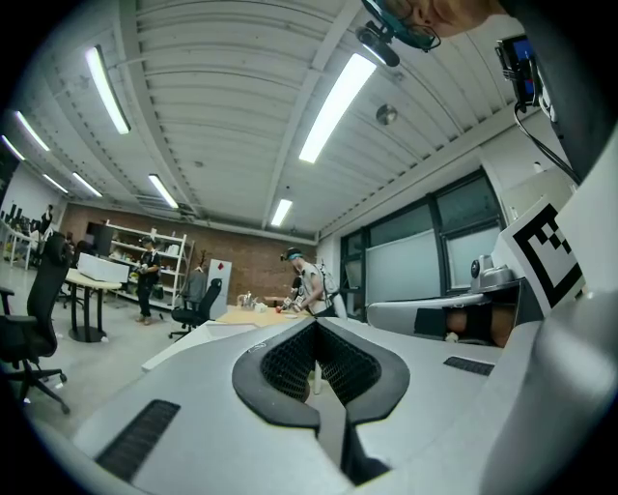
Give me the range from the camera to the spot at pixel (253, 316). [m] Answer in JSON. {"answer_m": 1.37}
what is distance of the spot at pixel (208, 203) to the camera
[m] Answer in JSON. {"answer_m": 3.23}
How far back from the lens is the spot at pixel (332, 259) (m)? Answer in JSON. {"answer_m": 3.94}
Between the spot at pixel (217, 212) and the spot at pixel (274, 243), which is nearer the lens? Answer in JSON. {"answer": "spot at pixel (217, 212)"}
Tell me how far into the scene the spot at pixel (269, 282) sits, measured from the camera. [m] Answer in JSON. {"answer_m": 4.19}
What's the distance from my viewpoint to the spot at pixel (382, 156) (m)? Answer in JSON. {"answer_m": 1.74}
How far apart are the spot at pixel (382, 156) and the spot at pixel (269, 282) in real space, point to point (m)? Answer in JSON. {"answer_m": 4.08}
